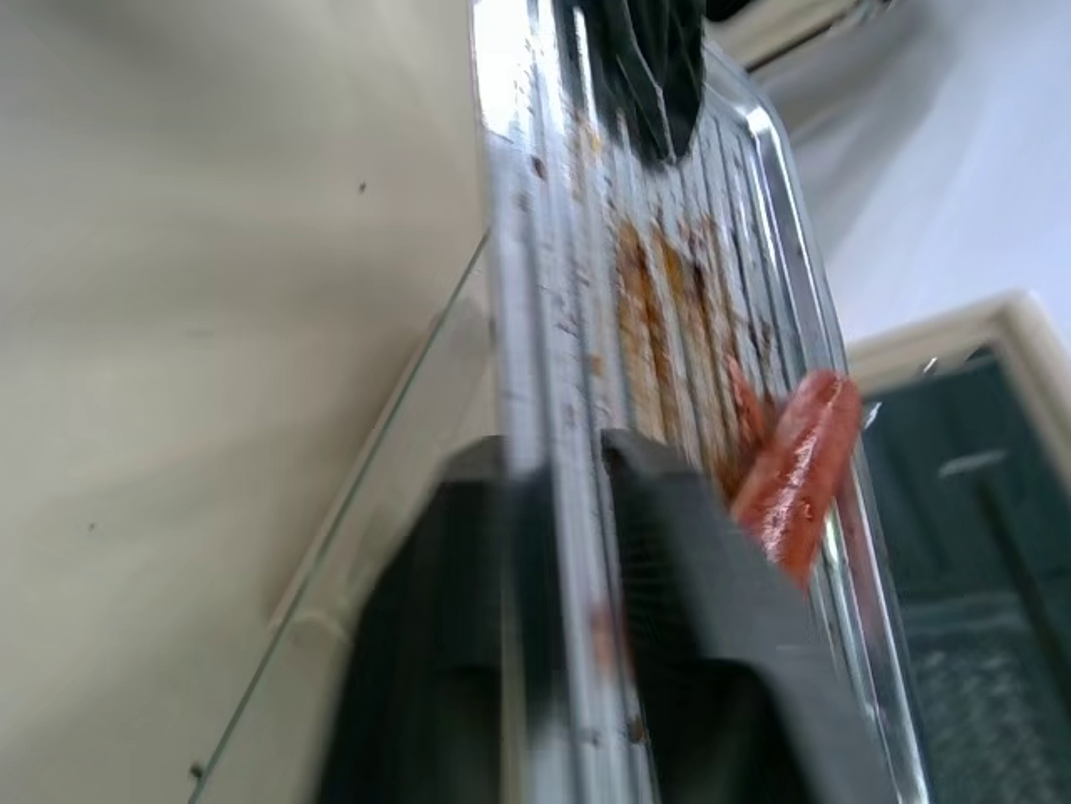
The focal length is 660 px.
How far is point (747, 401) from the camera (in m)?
0.166
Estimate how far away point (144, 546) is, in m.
0.138
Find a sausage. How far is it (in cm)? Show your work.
Position in the image: (797, 469)
Edges: (759, 456), (841, 486)
Size in the image = sqrt((841 - 759)^2 + (486 - 456)^2) = 87 px
True size ≈ 1.9 cm
Distance from the camera = focal length * true size / size in the image = 660 * 1.9 / 87 = 14.4 cm
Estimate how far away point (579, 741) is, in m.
0.079
